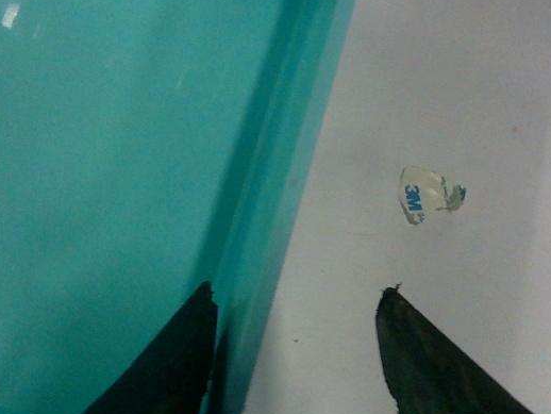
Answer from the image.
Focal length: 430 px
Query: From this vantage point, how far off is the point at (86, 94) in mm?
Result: About 174 millimetres
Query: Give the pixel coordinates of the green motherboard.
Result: Not in this picture
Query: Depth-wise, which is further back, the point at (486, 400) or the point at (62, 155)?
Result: The point at (62, 155)
